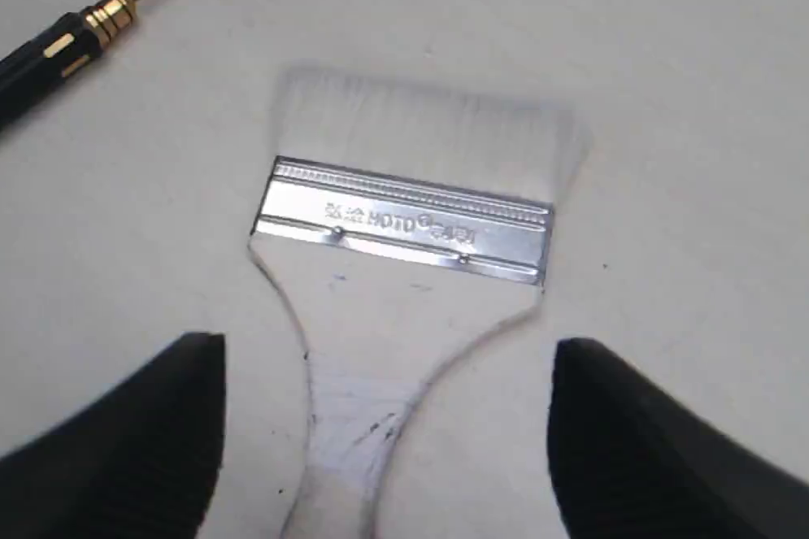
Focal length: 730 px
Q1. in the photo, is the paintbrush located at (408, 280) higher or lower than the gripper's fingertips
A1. The paintbrush located at (408, 280) is higher in the photo.

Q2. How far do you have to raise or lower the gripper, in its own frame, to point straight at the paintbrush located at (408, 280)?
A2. It's 0.031 meters down.

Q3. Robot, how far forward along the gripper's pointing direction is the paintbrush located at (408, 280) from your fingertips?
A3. Close to 0.106 meters.

